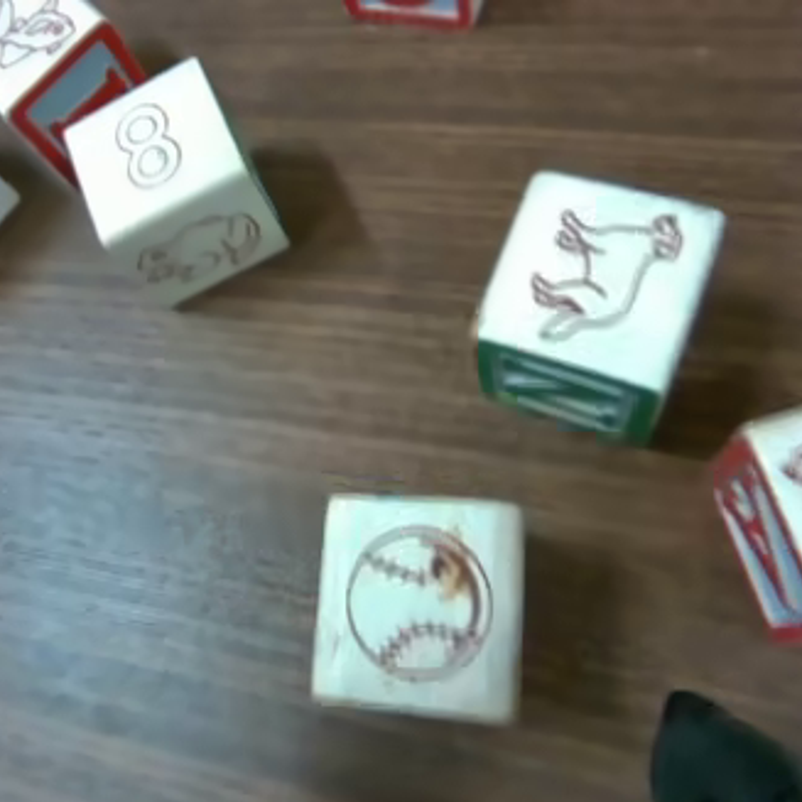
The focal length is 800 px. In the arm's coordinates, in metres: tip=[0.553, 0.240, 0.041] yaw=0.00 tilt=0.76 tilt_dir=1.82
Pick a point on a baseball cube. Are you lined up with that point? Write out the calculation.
Baseball cube: at (423, 609)
Going straight down, the gripper lands at: (341, 725)
Error right in the picture ~ 0.012 m
Error up in the picture ~ 0.015 m
Picture right, in the arm's axes = (cos(yaw), sin(yaw)) = (cos(0.00), sin(0.00)) = (1.000, 0.000)
Picture up, in the arm's axes = (-sin(yaw), cos(yaw)) = (0.000, 1.000)
Move = error right * picture right + error up * picture up = 0.012 * (1.000, 0.000) + 0.015 * (0.000, 1.000) = (0.012, 0.015) m
New position = tip + move = (0.553, 0.240) + (0.012, 0.015) = (0.565, 0.255) m
Distance to move = sqrt(0.012**2 + 0.015**2) = 0.019 m
Lined up (within 0.02 m)? 0.019 < 0.02, so yes
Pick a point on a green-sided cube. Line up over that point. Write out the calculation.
Green-sided cube: at (594, 293)
Going straight down, the gripper lands at: (341, 725)
Error right in the picture ~ 0.039 m
Error up in the picture ~ 0.062 m
Picture right, in the arm's axes = (cos(yaw), sin(yaw)) = (cos(0.00), sin(0.00)) = (1.000, 0.000)
Picture up, in the arm's axes = (-sin(yaw), cos(yaw)) = (0.000, 1.000)
Move = error right * picture right + error up * picture up = 0.039 * (1.000, 0.000) + 0.062 * (0.000, 1.000) = (0.039, 0.062) m
New position = tip + move = (0.553, 0.240) + (0.039, 0.062) = (0.592, 0.302) m
Distance to move = sqrt(0.039**2 + 0.062**2) = 0.073 m
Lined up to begin with (within 0.02 m)? 0.073 >= 0.02, so no
